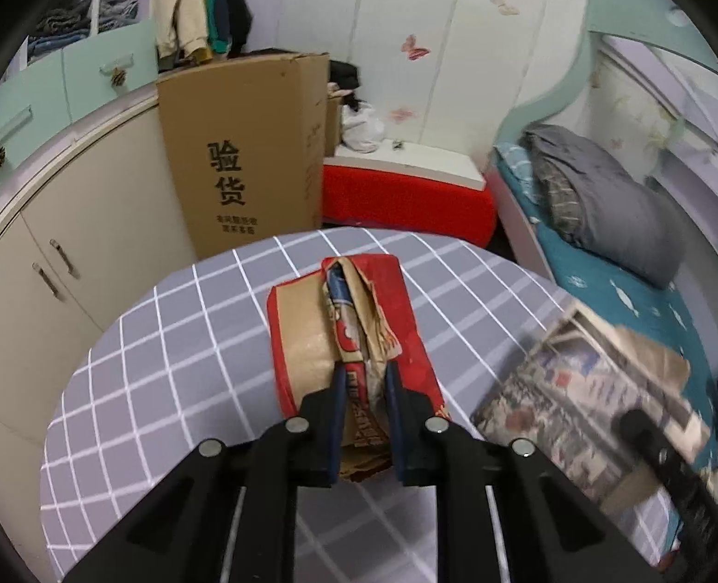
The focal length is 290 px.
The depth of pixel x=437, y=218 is 116.7 centimetres.
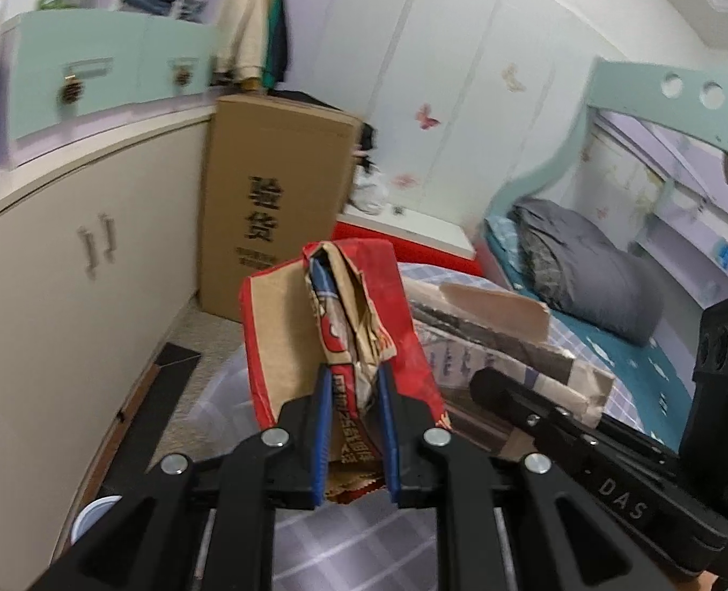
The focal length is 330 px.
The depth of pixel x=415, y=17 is 112.1 centimetres.
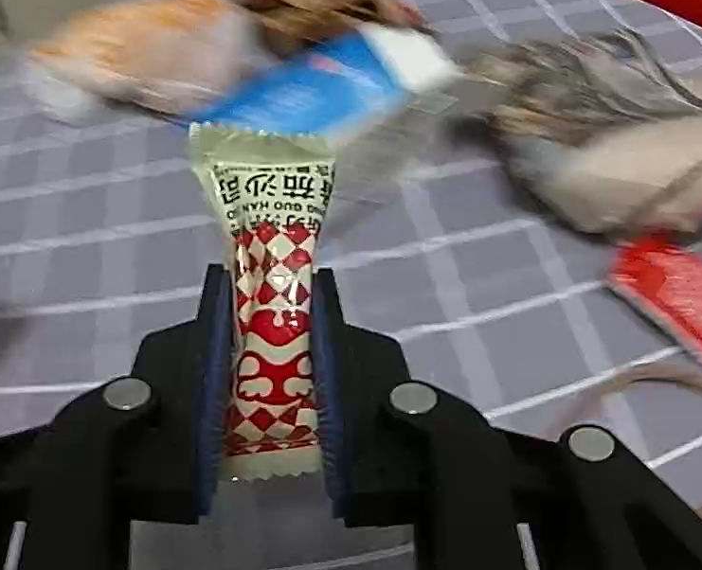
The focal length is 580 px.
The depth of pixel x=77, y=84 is 25.2 centimetres.
